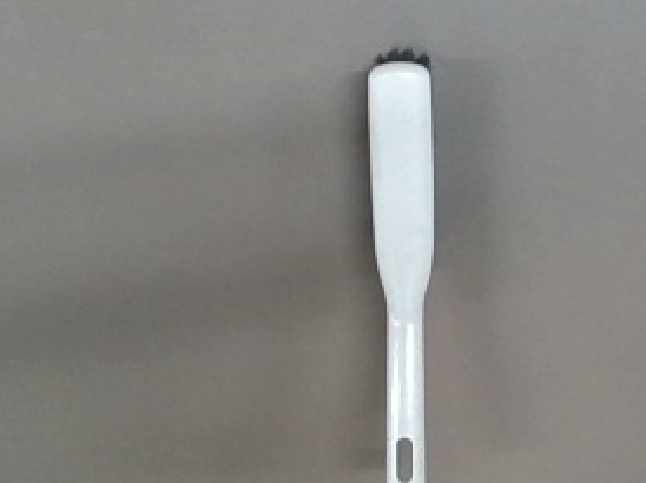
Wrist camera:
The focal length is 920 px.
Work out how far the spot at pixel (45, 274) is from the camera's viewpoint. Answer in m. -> 0.666 metres.
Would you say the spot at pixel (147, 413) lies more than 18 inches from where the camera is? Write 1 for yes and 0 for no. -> 1
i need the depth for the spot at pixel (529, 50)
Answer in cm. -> 58.6 centimetres.
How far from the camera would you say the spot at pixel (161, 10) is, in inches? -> 23.9 inches.
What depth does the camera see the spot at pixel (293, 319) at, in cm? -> 65.6 centimetres.
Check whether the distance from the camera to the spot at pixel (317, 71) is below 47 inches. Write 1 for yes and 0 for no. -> 1
